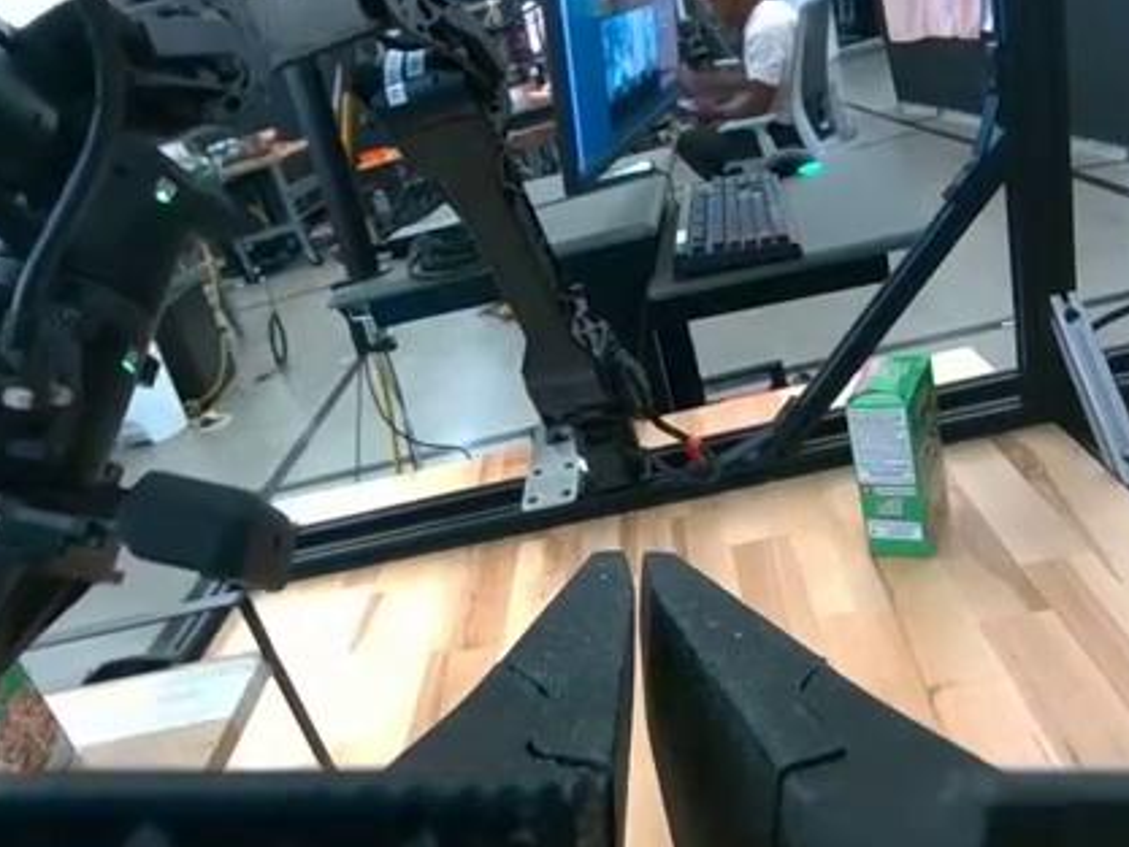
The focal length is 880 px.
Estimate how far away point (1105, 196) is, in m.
3.864
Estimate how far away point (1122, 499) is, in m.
0.596
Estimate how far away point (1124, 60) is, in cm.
372.1
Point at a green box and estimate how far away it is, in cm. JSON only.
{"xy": [892, 404], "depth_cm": 55.5}
